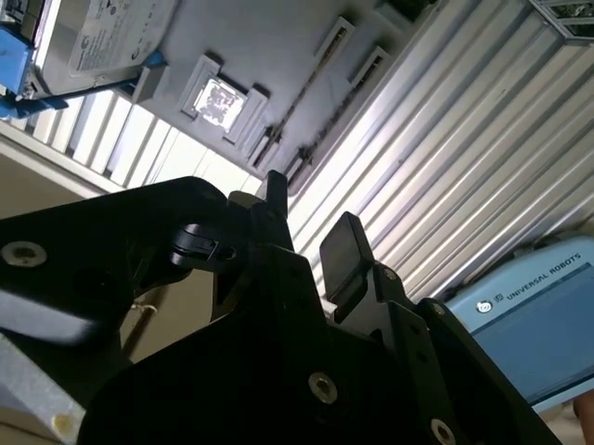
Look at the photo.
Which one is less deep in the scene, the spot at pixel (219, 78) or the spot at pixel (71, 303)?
the spot at pixel (71, 303)
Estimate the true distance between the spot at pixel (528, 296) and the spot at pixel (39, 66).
about 0.454 m
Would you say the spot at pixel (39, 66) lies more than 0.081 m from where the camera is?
yes
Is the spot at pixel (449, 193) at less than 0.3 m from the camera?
no
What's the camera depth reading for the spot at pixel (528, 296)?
about 0.384 m
